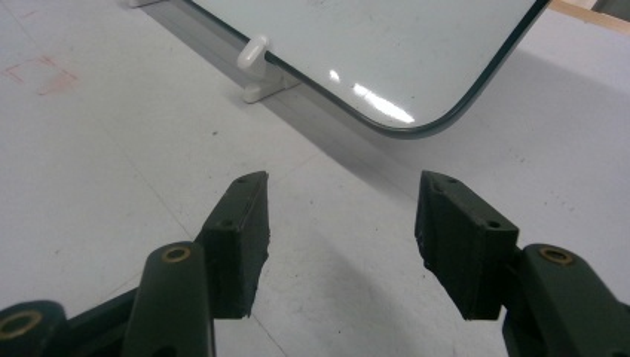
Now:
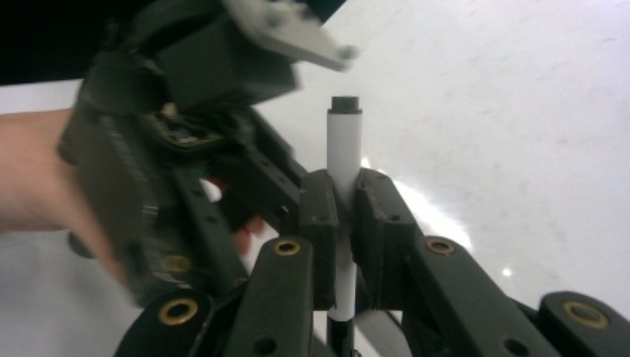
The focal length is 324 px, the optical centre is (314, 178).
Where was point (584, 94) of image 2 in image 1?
out of view
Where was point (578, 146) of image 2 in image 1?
out of view
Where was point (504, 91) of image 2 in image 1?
out of view
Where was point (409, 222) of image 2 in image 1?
on the gripper
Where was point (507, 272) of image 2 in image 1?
out of view
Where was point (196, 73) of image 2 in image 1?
out of view
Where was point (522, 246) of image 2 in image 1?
out of view
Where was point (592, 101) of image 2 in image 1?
out of view
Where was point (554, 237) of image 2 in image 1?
out of view
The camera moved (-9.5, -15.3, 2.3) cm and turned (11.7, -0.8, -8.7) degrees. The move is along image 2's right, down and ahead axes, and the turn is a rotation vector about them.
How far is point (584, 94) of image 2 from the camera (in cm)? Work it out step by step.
In image 1: out of view, so can't triangulate
Depth by eye ≈ 20.7 cm
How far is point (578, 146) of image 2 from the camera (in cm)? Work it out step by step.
In image 1: out of view, so can't triangulate
Depth by eye ≈ 19.7 cm
